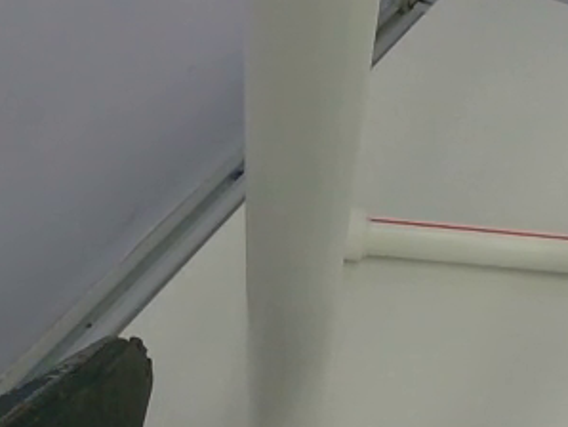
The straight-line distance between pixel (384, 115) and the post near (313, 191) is 37.3 cm.
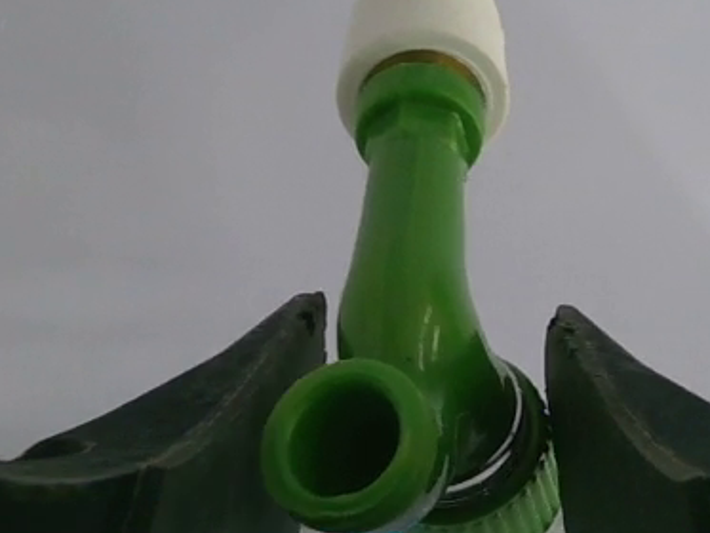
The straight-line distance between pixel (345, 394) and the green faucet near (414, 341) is 2.0 cm.
